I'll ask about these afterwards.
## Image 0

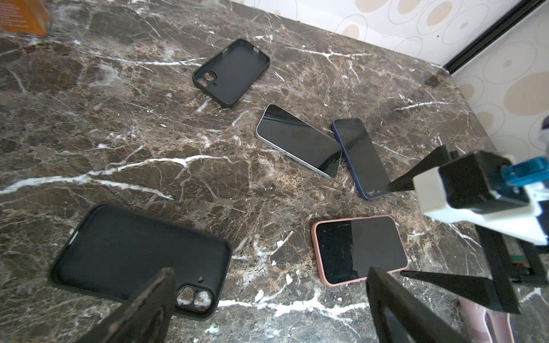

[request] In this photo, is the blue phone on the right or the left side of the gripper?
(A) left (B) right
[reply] (B) right
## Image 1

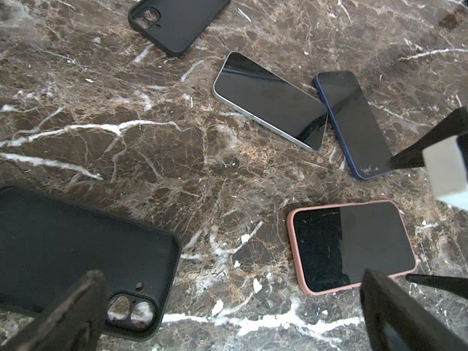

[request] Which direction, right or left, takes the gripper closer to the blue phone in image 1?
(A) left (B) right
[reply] (B) right
